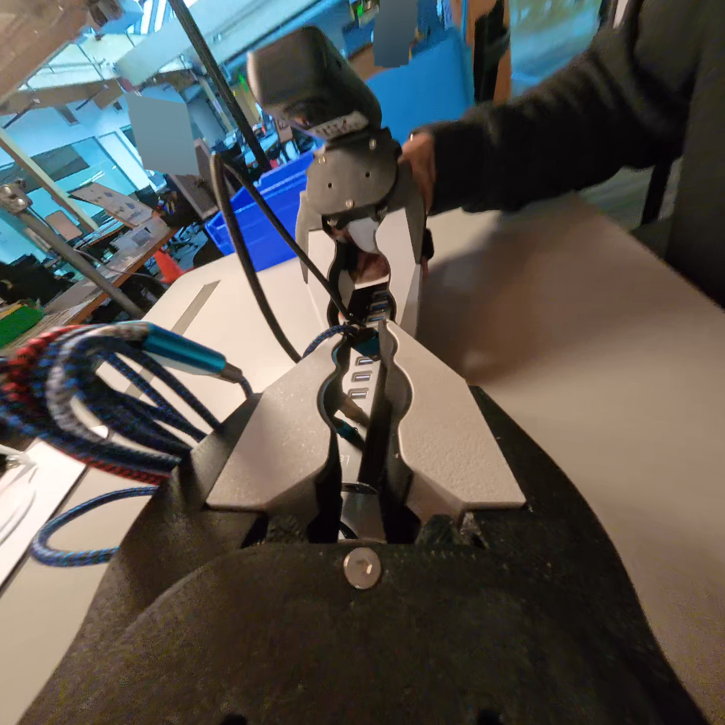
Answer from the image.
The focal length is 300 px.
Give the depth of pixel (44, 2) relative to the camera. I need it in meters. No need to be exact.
3.92 m
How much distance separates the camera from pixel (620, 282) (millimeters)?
232 mm
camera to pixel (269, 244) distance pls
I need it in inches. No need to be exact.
20 in
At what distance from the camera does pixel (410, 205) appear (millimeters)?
212 mm
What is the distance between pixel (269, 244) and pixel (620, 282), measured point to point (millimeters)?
468 mm
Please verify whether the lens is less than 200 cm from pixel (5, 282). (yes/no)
no
